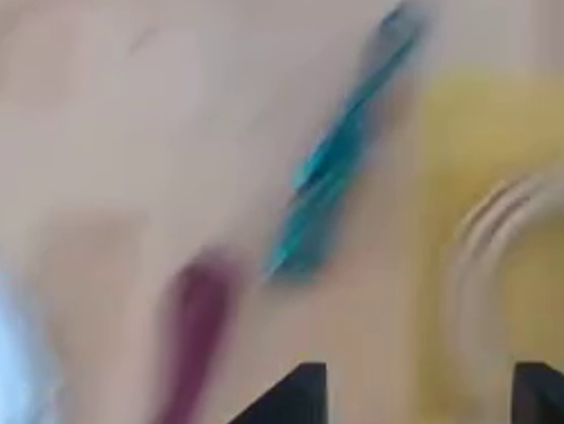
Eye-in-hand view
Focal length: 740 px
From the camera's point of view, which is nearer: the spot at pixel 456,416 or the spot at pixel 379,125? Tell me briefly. The spot at pixel 456,416, it seems.
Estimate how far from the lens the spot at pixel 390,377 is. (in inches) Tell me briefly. Approximately 12 inches.
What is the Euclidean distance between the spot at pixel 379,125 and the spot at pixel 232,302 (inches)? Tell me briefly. Looks like 4 inches.
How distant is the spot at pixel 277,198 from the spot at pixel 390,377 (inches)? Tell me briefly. Approximately 4 inches.
